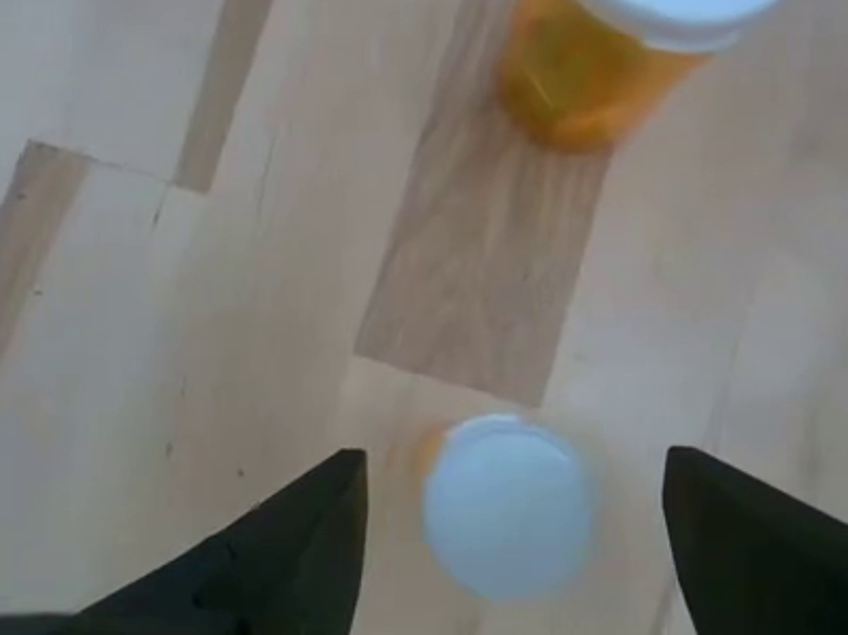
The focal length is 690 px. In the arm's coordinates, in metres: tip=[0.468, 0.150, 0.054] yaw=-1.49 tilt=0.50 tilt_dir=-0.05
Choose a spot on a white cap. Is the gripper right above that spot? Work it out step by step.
White cap: at (504, 504)
Spot straight below the gripper: (500, 469)
Offset right in the image: about -0.001 m
Offset up in the image: about -0.004 m
Image right, in the arm's axes = (cos(yaw), sin(yaw)) = (cos(-1.49), sin(-1.49)) = (0.081, -0.997)
Image up, in the arm's axes = (-sin(yaw), cos(yaw)) = (0.997, 0.081)
Move = offset right * image right + offset up * image up = -0.001 * (0.081, -0.997) + (-0.004) * (0.997, 0.081) = (-0.004, 0.001) m
Goal = tip + move = (0.468, 0.150) + (-0.004, 0.001) = (0.464, 0.151) m
Length of the move = sqrt((-0.004)^2 + 0.001^2) = 0.004 m
Lined up (within 0.02 m)? 0.004 < 0.02, so yes
